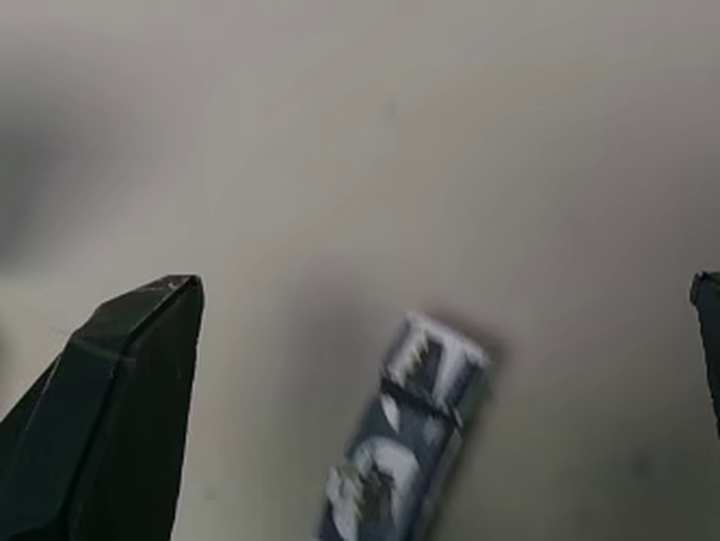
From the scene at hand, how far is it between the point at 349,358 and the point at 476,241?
0.032 metres

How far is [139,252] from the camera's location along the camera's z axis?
167mm

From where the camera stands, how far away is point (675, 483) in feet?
0.479

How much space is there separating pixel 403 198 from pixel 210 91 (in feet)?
0.149

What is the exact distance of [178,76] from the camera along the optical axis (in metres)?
0.174

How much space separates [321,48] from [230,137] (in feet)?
0.084

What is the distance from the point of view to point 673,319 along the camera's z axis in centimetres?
15.2

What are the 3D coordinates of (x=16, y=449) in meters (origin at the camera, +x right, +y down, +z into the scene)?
(-0.033, 0.017, 0.082)

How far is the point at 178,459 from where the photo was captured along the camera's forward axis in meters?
0.109

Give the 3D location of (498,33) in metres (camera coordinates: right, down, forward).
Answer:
(0.027, -0.047, 0.168)

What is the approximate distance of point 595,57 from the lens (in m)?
0.164

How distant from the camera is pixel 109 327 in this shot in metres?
0.099

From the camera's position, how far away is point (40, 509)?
75 millimetres

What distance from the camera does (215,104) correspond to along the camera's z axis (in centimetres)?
17.2

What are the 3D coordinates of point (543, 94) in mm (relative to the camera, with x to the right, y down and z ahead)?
(36, -34, 164)

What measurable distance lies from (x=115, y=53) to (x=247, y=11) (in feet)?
0.096

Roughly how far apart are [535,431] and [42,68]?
0.410ft

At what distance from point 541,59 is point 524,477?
8.0cm
